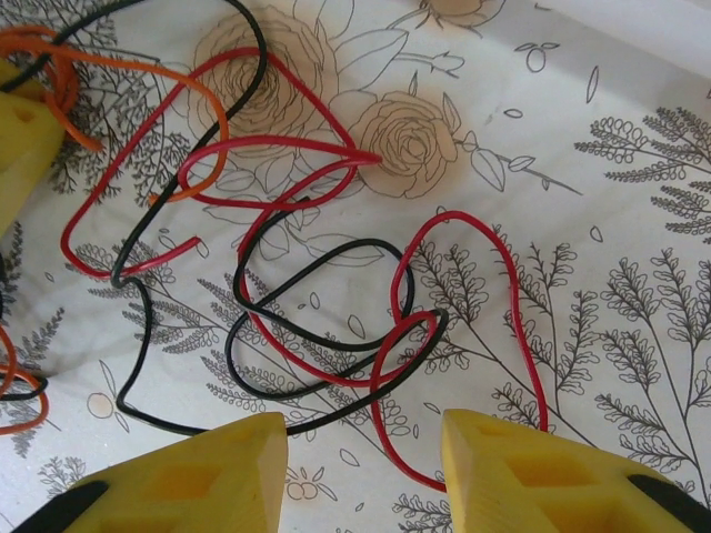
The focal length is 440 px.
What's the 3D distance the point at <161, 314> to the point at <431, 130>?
0.090 meters
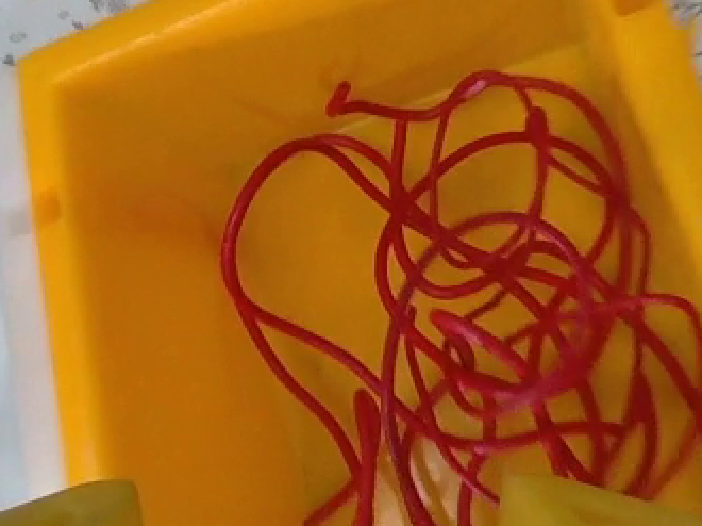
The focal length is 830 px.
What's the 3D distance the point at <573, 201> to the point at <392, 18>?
0.066 meters
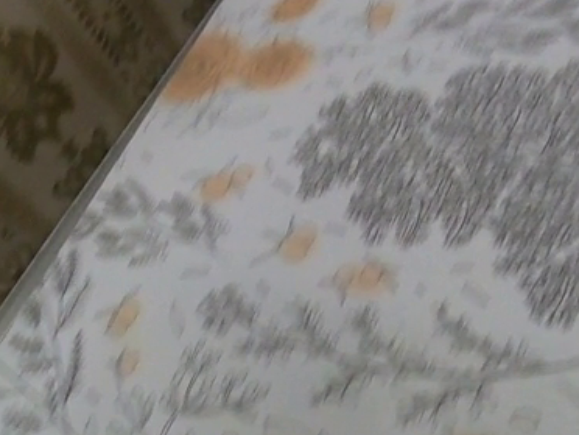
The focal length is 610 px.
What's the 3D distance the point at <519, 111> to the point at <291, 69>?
0.099 meters
